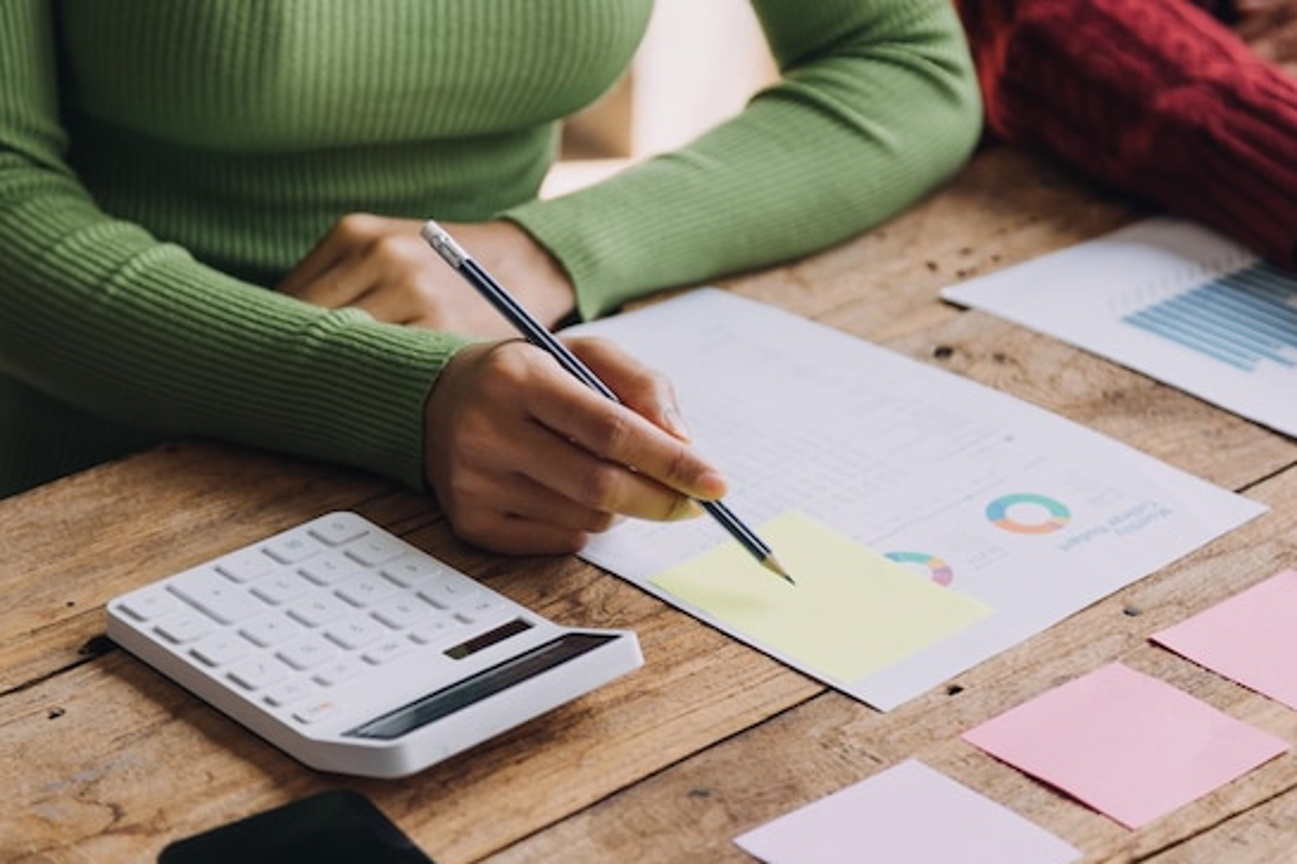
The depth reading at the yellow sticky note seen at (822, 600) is 1.04 metres.
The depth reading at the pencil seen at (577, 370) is 1.07 metres.
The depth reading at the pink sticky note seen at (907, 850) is 0.91 metres.
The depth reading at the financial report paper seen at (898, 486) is 1.10 metres.
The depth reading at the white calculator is 0.99 metres.
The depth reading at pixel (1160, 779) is 0.95 metres.
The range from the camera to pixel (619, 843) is 0.92 metres.
